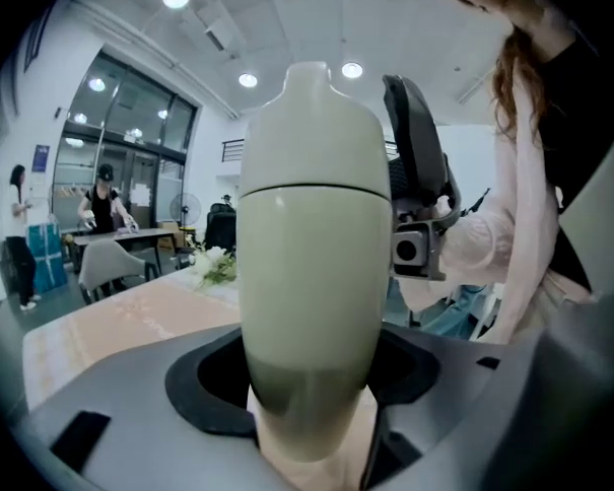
straight-line distance the spot at 215,285 to the spot at 217,156 (feet): 20
distance from camera to the spot at 182,174 (feet): 12
deeper object, the spot at 184,239 vs the spot at 215,285: spot at 184,239
distance the spot at 206,180 to the spot at 237,305 (feet): 18
depth of the spot at 206,180 (feet): 14
point-to-point distance the spot at 203,119–the spot at 182,174 (feet): 6
the spot at 217,156 depth estimate (feet): 15
camera-nearest of the spot at 237,305 and the spot at 203,119: spot at 237,305
